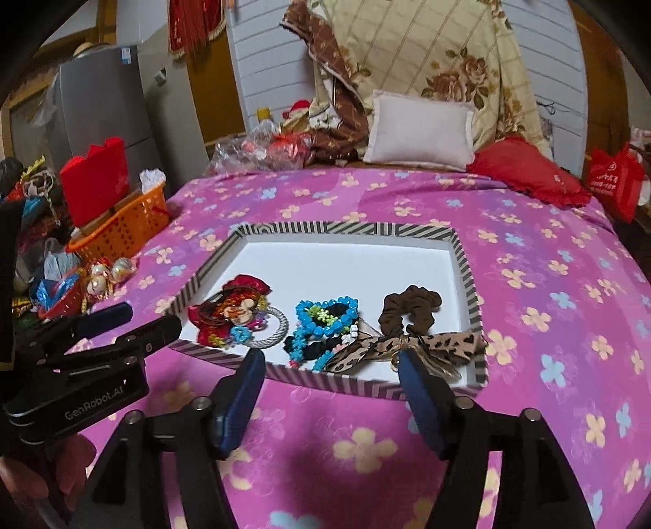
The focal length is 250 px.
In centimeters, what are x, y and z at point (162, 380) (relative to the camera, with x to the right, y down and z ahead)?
(-18.5, 10.2, 22.4)

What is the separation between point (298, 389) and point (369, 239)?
0.227 metres

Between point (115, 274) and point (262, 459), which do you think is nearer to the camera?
point (262, 459)

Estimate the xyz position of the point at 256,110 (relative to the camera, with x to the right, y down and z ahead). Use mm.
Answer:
(-376, -943, 1035)

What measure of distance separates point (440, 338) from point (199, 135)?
65.73 inches

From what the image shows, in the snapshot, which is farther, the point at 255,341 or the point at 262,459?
the point at 255,341

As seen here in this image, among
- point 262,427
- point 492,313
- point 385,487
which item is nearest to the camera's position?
point 385,487

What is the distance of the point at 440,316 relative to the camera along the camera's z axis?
9.62 inches

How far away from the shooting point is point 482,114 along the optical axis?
67.5cm

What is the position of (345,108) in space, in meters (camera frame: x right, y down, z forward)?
(0.070, -0.706, 0.793)

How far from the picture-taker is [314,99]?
872 millimetres

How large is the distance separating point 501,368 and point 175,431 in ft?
0.817

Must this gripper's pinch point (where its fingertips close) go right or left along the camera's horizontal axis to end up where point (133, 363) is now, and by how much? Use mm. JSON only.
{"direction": "left", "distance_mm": 90}

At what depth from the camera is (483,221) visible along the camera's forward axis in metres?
0.384

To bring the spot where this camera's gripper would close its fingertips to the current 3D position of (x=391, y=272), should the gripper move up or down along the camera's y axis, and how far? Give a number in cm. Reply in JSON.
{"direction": "up", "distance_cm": 5.8}

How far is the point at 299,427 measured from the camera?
182 millimetres

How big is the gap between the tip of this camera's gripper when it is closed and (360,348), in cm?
8.0

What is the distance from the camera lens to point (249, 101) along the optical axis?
1010 millimetres

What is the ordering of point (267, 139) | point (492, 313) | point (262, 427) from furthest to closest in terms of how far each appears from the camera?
1. point (267, 139)
2. point (492, 313)
3. point (262, 427)

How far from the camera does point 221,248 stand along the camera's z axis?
347mm

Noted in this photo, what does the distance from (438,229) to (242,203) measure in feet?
1.551

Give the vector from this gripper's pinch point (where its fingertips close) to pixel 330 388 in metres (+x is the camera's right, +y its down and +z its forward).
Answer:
(0.002, 0.045, 0.067)

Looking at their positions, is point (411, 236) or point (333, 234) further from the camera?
point (333, 234)

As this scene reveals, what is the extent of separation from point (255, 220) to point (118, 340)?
41.7 centimetres

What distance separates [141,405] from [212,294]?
0.179 m

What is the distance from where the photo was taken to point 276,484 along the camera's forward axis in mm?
145

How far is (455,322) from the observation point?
0.774ft
